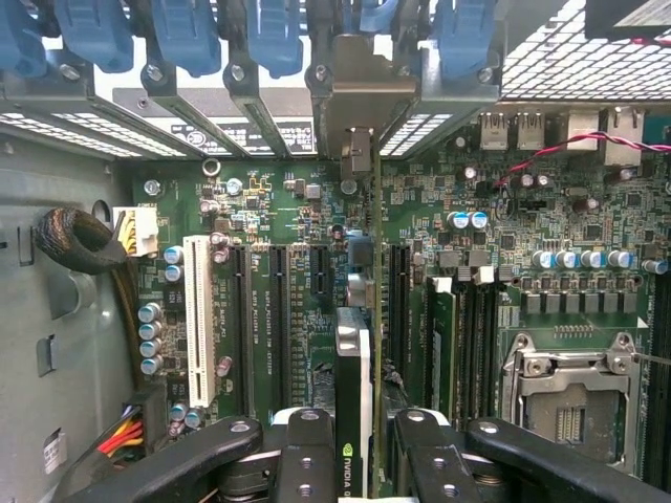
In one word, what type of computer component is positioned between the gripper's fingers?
Card
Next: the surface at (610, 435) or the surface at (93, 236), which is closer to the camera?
the surface at (93, 236)
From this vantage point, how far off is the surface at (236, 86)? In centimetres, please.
10.2cm
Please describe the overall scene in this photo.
The photo shows the inside of an open computer case, with a green circuit board covered in slots, capacitors and connectors. Blue plastic clips line the metal brackets at the top, and bundled cables run along the left side. A black robotic gripper reaches in from the bottom, around an upright card.
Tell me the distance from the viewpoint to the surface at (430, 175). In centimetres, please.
21.1cm
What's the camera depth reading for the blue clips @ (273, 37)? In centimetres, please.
8.9cm
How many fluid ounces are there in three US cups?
24 fluid ounces
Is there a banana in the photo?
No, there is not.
